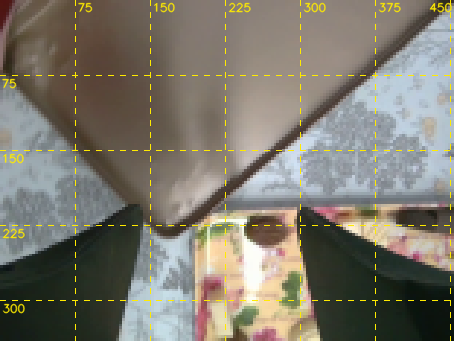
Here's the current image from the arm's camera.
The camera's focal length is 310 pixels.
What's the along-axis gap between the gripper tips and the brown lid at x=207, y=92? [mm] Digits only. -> 128
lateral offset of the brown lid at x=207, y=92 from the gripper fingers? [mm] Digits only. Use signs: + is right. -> -13
